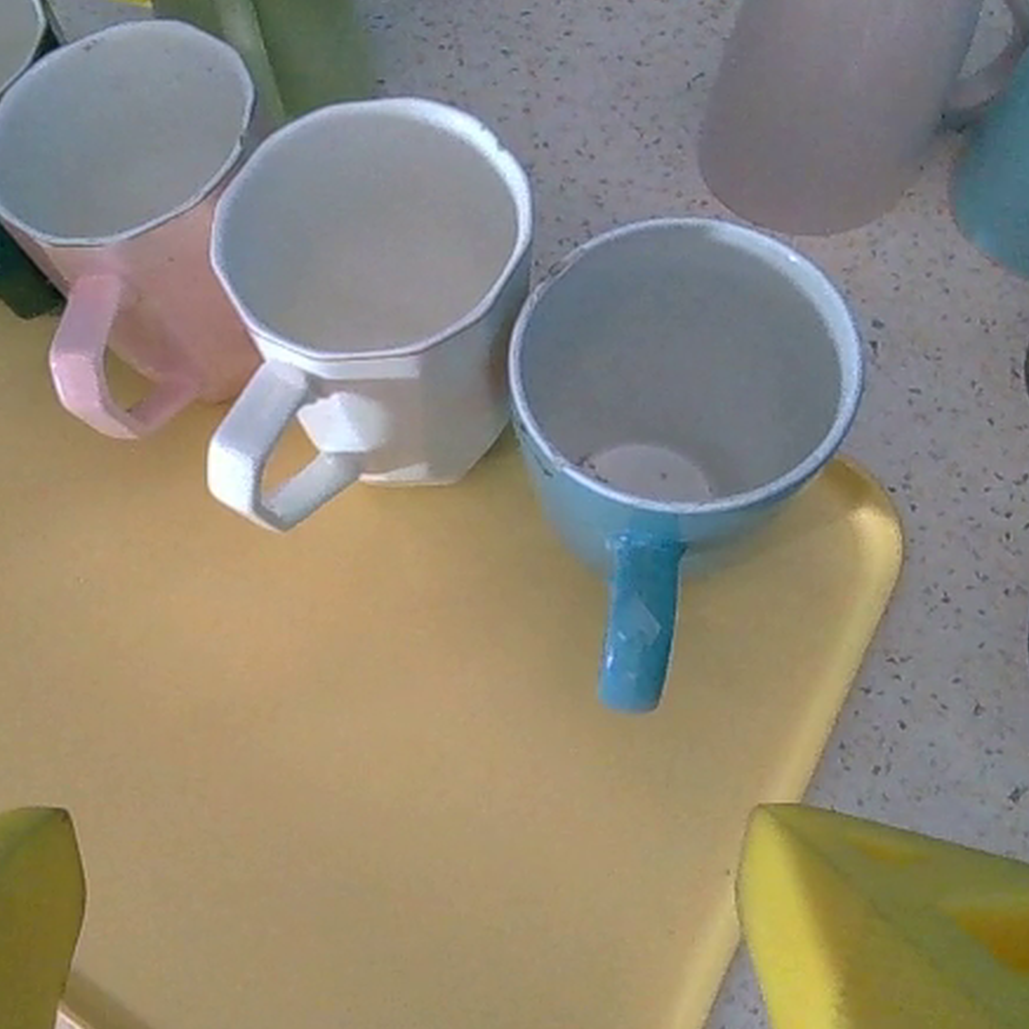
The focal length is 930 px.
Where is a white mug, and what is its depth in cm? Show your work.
Position in the image: (368, 267)
Edge pixels: (369, 482), (373, 101)
Size in the image = √((373 − 369)² + (482 − 101)²) = 381 px
Real size ≈ 11.2 cm
Depth = focal length × real size ÷ size in the image = 930 × 11.2 ÷ 381 = 27.3 cm
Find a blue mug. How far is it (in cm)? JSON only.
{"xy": [686, 384], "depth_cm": 27.4}
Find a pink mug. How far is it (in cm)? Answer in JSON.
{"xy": [121, 161], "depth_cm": 28.6}
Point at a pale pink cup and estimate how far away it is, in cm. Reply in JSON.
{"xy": [839, 67], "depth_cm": 29.2}
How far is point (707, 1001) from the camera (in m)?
0.247
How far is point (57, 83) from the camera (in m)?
0.279
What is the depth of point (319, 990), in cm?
26.8
